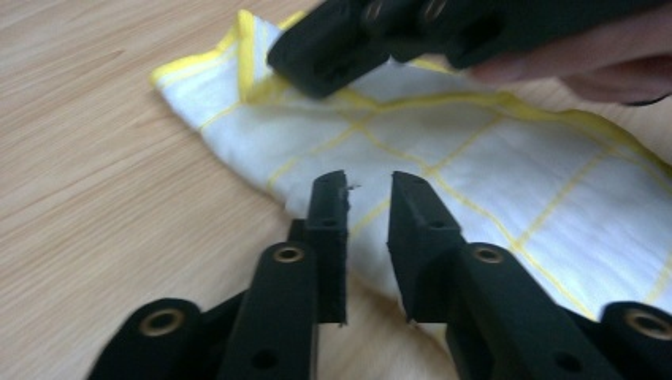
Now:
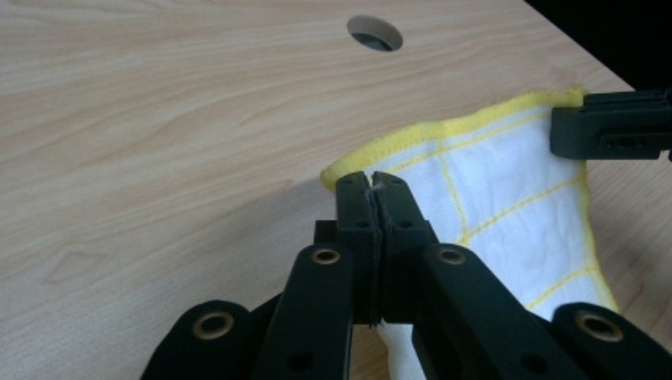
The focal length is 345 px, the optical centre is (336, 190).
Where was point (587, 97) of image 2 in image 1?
moved
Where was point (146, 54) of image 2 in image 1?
out of view
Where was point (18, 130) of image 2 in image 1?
out of view
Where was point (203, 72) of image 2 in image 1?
out of view
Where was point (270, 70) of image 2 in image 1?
out of view
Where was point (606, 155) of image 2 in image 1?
moved
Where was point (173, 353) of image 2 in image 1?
on the gripper
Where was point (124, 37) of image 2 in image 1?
out of view
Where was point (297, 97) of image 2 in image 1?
out of view
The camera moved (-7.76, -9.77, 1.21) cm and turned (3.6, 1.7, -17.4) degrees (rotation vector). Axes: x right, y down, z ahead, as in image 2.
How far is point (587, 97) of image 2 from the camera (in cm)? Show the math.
In image 1: it moved, so can't triangulate
Estimated depth ~ 15.5 cm
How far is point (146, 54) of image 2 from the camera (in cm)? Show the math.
In image 1: out of view, so can't triangulate
Estimated depth ~ 21.3 cm
